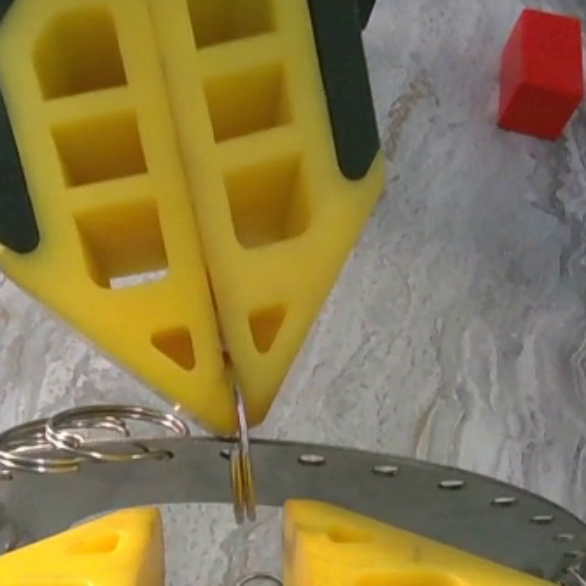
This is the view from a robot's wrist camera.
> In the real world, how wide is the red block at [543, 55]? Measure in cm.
3.8 cm
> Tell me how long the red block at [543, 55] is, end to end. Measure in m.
0.064 m
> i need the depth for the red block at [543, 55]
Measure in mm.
323 mm
